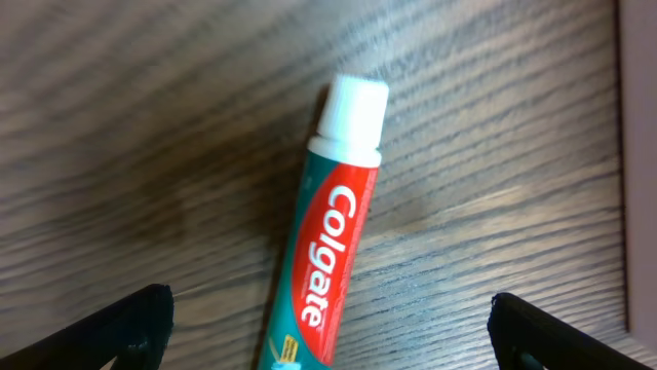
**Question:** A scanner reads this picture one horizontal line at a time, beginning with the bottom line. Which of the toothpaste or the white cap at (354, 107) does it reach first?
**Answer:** the toothpaste

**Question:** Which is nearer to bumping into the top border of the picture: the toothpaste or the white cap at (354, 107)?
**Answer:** the white cap

